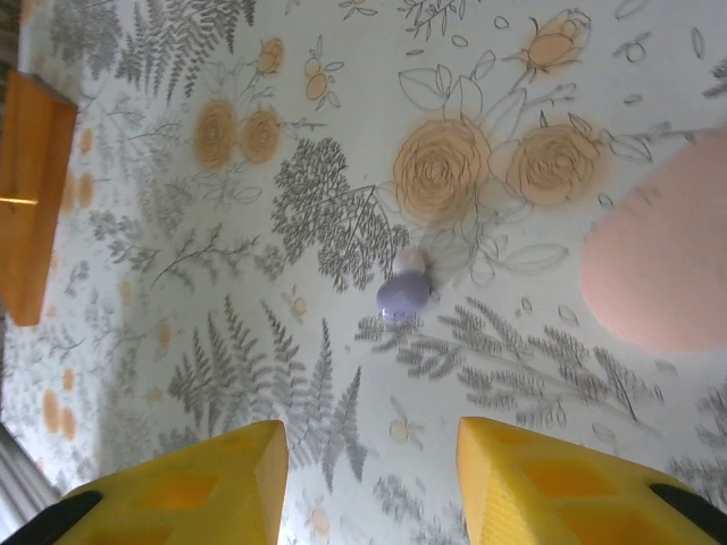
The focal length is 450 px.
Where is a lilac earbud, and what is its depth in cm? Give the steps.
Pixel: (402, 295)
Opposite edges: (390, 319), (422, 257)
Size in pixels = √((422 − 390)² + (319 − 257)²) = 70 px
Actual size ≈ 2.7 cm
Distance = focal length × actual size / size in pixels = 450 × 2.7 / 70 = 17.4 cm
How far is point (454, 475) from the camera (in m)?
0.17
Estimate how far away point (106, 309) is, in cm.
33.7
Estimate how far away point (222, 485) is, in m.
0.07
